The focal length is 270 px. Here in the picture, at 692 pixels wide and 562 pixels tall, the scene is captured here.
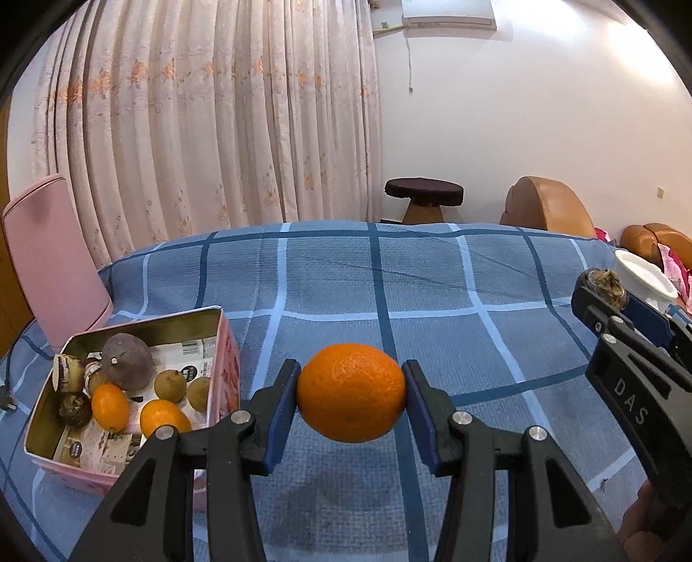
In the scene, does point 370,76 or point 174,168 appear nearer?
point 174,168

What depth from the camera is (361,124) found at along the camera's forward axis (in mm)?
1827

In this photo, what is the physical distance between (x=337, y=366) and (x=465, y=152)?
249.8cm

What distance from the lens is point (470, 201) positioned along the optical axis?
2.166 m

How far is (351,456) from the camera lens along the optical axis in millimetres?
143

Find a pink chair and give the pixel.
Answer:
[48, 255]

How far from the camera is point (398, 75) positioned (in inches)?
69.02

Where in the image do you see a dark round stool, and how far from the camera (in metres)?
[424, 195], 1.793 metres

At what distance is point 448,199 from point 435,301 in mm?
1797

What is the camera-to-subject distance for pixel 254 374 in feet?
0.660

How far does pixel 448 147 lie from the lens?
6.535 ft

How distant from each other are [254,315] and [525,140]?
248.5 cm

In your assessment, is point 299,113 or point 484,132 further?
point 484,132

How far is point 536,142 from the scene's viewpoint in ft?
5.041

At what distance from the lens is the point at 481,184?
80.00 inches

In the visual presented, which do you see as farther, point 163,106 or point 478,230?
point 163,106

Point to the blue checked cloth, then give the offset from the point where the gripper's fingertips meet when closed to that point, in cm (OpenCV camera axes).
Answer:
[433, 277], offset (9.4, -5.8, 15.5)

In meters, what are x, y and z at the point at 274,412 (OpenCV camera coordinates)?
(-0.024, 0.037, 0.079)

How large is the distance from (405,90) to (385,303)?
248.9 centimetres

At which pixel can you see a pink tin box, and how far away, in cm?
(225, 350), 17.7 cm

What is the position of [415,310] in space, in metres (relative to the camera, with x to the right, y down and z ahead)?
(0.069, 0.012, 0.268)
